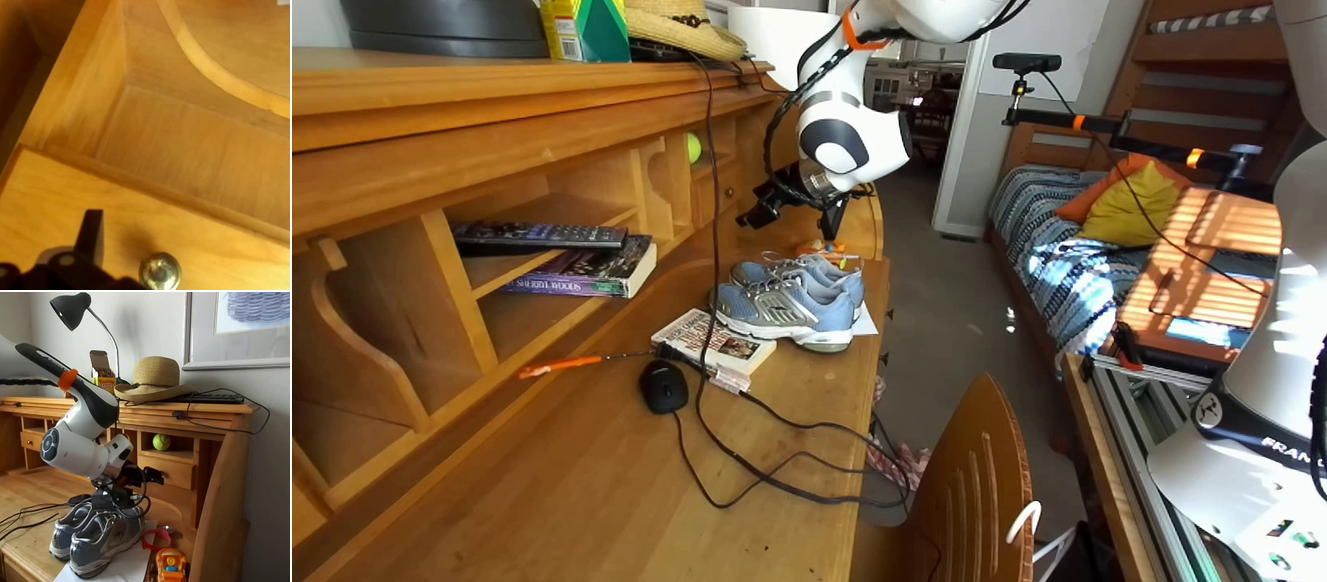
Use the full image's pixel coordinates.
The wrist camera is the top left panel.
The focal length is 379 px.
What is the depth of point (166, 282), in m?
0.19
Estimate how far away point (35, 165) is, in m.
0.22
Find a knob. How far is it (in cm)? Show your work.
Location: (160, 274)
Edge pixels: (143, 260), (179, 284)
Span in the image = √((179 - 143)² + (284 - 260)²) = 43 px
Real span ≈ 2.2 cm
Distance from the camera = focal length × real span / span in the image = 379 × 2.2 / 43 = 19.4 cm
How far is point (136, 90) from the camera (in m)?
0.41
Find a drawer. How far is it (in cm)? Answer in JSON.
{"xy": [191, 239], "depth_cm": 20.8}
